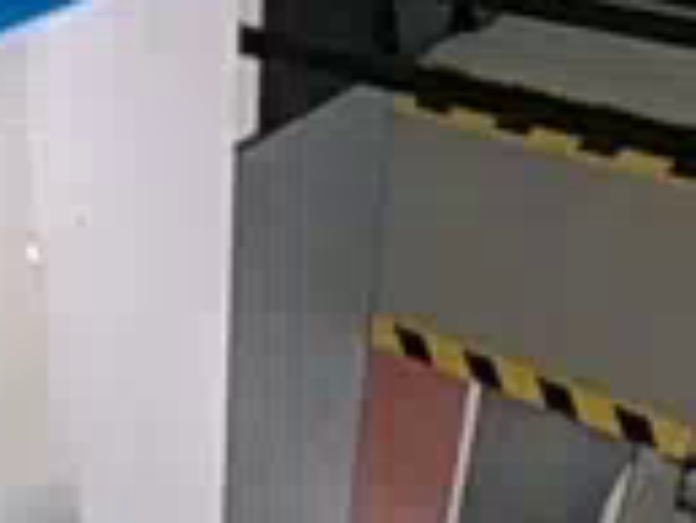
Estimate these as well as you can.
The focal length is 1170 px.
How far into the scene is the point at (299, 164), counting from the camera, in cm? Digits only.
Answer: 238
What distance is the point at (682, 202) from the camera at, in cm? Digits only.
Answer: 245
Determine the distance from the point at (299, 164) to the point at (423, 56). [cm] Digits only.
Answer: 51
